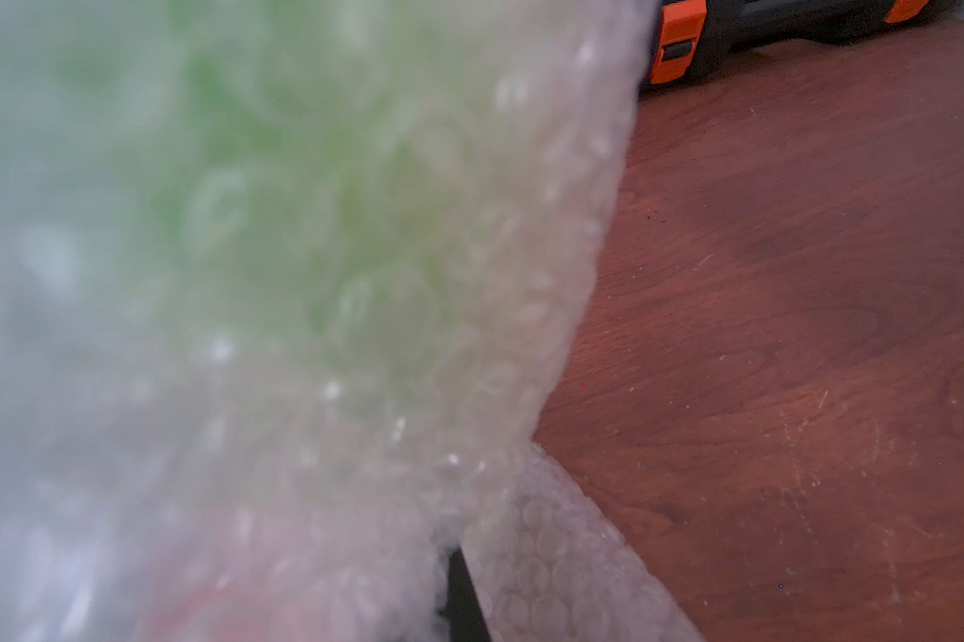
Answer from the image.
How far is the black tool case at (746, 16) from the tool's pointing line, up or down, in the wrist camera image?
15.2 cm up
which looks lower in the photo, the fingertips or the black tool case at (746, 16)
the fingertips
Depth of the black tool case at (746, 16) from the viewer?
around 30.8 cm
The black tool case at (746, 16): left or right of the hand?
right
